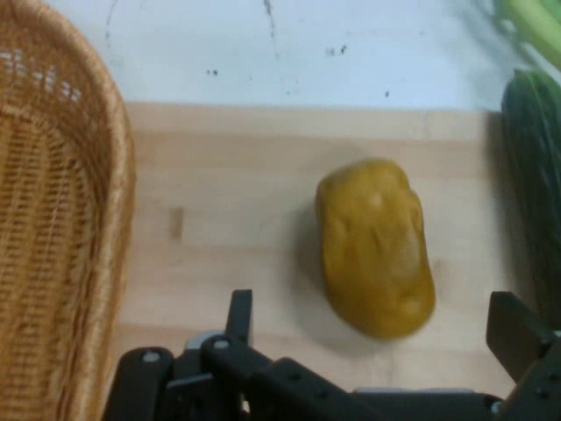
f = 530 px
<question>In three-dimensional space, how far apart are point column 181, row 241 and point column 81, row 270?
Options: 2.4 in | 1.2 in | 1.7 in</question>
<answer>2.4 in</answer>
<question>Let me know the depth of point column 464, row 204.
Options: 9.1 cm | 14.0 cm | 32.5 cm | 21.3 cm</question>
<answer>32.5 cm</answer>
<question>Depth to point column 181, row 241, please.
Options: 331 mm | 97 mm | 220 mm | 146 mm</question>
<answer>331 mm</answer>
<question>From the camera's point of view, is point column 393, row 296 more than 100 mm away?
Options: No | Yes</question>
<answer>Yes</answer>
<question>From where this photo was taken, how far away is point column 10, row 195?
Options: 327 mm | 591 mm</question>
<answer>327 mm</answer>
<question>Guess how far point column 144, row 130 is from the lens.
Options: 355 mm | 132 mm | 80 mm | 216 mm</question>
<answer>355 mm</answer>
